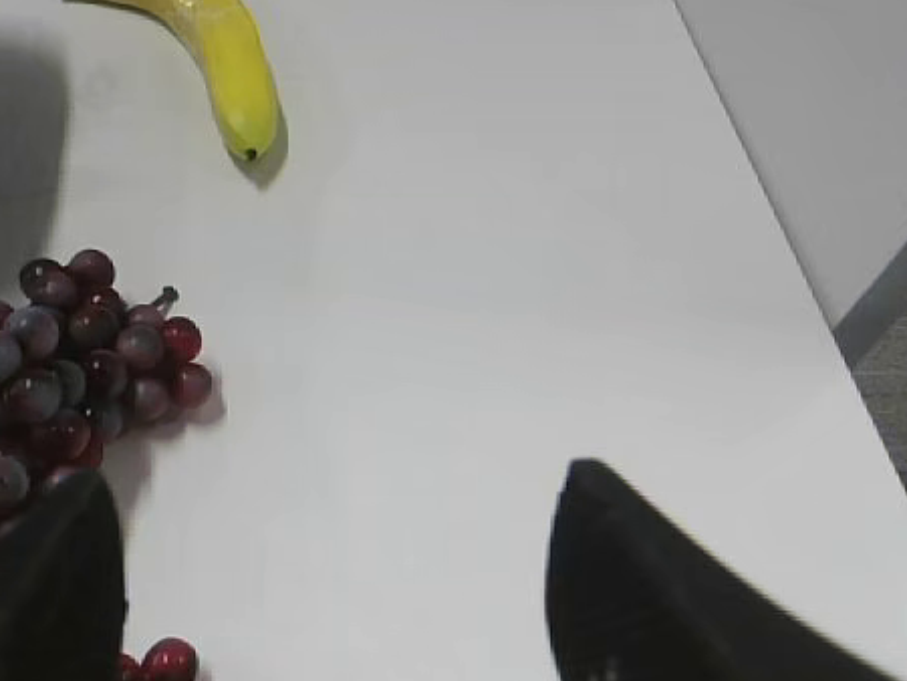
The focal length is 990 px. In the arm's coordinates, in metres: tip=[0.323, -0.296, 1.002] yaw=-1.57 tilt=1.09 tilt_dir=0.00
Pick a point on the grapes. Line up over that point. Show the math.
Grapes: at (37, 412)
Spot straight below the gripper: below the image
Error right in the image ~ -0.095 m
Error up in the image ~ 0.124 m
Image right, in the arm's axes = (cos(yaw), sin(yaw)) = (cos(-1.57), sin(-1.57)) = (0.001, -1.000)
Image up, in the arm's axes = (-sin(yaw), cos(yaw)) = (1.000, 0.001)
Move = error right * image right + error up * image up = -0.095 * (0.001, -1.000) + 0.124 * (1.000, 0.001) = (0.124, 0.095) m
New position = tip + move = (0.323, -0.296) + (0.124, 0.095) = (0.447, -0.201) m
Distance to move = sqrt(0.124**2 + 0.095**2) = 0.156 m
Lined up before the move (within 0.02 m)? 0.156 >= 0.02, so no
